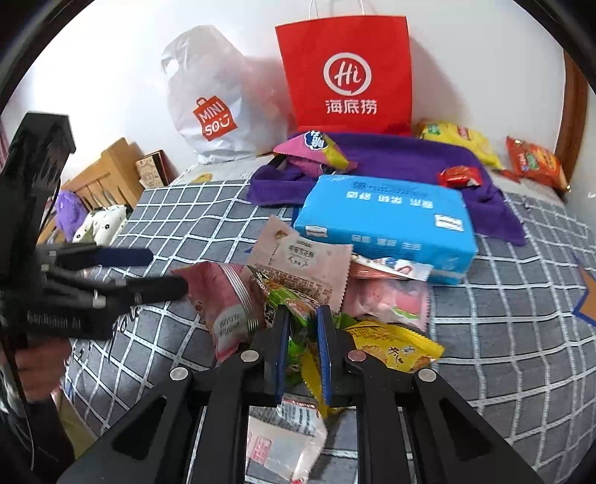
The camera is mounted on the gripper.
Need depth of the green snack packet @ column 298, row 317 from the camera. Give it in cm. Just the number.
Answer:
10.9
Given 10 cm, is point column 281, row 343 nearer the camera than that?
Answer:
yes
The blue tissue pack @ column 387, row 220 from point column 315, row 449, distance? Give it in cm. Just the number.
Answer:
17.5
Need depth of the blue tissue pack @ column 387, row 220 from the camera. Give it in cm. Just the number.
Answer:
17.4
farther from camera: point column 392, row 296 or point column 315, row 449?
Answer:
point column 392, row 296
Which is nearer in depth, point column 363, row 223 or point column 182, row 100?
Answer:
point column 363, row 223
